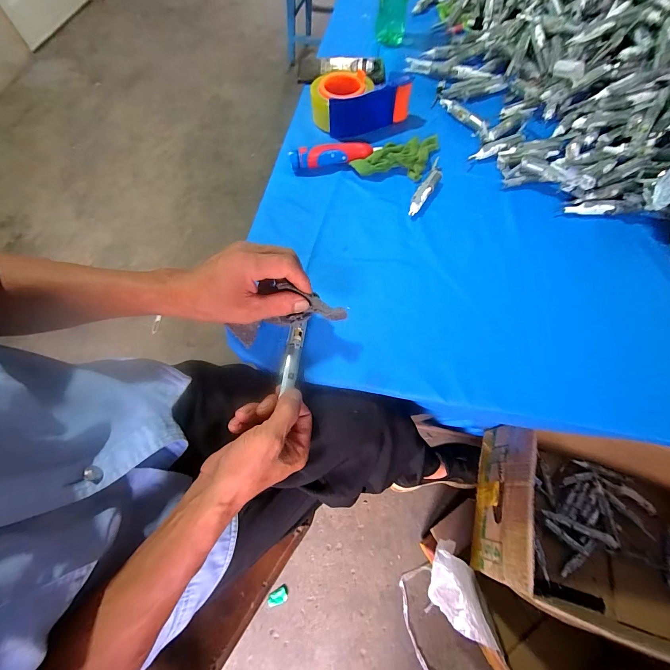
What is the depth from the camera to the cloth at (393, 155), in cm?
49.6
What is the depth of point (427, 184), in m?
0.468
